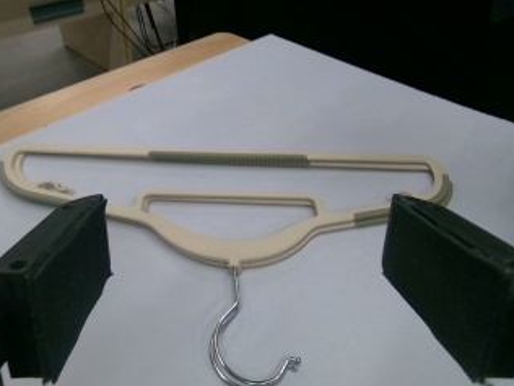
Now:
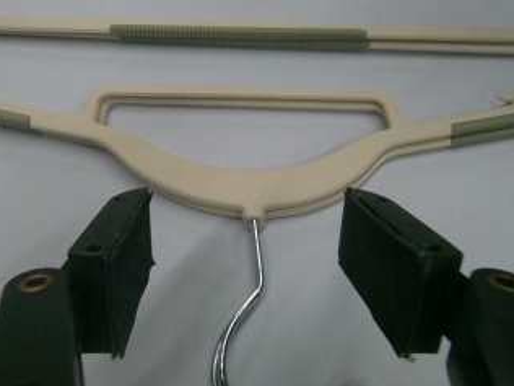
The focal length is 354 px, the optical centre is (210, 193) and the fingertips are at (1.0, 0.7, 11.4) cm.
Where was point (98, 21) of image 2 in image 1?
[141, 149]
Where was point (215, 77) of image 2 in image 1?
[213, 183]
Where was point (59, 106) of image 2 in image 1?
[118, 201]
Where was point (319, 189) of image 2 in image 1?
[273, 251]
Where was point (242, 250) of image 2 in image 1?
[227, 285]
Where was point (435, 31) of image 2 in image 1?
[349, 155]
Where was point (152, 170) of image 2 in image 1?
[175, 239]
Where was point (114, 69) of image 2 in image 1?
[151, 178]
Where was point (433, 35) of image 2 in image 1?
[348, 157]
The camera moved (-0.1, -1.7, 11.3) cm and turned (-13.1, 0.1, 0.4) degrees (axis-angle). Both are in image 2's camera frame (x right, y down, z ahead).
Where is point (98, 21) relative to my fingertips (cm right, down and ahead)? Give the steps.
Same point in image 1: (141, 149)
Lens distortion: small
Without the rotation = (141, 149) rotated by (13.1, -0.1, -0.4) degrees = (136, 63)
Parallax in y = 63 - 21 = 42 px
Pixels from centre = 63 - 193 = -130 px
Depth = (focal length · move down - pixels from centre · move ahead) / parallax = (354 · (-1.7) - (-130) · 11.3) / 42 = (-601.8 - (-1469)) / 42 = 867.2 / 42 = 20.6 cm
Right of the camera = (x - centre x) · depth / focal length = (98 - 210) · 20.6 / 354 = -6.5 cm
Down from the camera = (y - centre y) · depth / focal length = (21 - 193) · 20.6 / 354 = -10.0 cm
From the fingertips = (right, down, depth) - fingertips = (-6.5, -10.0, 20.6) - (1.0, 0.7, 11.4) = (-7.5, -10.7, 9.2) cm
Between the fingers? no
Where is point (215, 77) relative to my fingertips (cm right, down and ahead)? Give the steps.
Same point in image 1: (213, 183)
Lens distortion: small
Without the rotation = (213, 183) rotated by (13.1, -0.1, -0.4) degrees = (212, 100)
Parallax in y = 100 - 77 = 23 px
Pixels from centre = 100 - 193 = -93 px
Depth = (focal length · move down - pixels from centre · move ahead) / parallax = (354 · (-1.7) - (-93) · 11.3) / 23 = (-601.8 - (-1050.9)) / 23 = 449.1 / 23 = 19.5 cm
Right of the camera = (x - centre x) · depth / focal length = (215 - 210) · 19.5 / 354 = 0.3 cm
Down from the camera = (y - centre y) · depth / focal length = (77 - 193) · 19.5 / 354 = -6.4 cm
From the fingertips = (right, down, depth) - fingertips = (0.3, -6.4, 19.5) - (1.0, 0.7, 11.4) = (-0.7, -7.1, 8.1) cm
Between the fingers? no
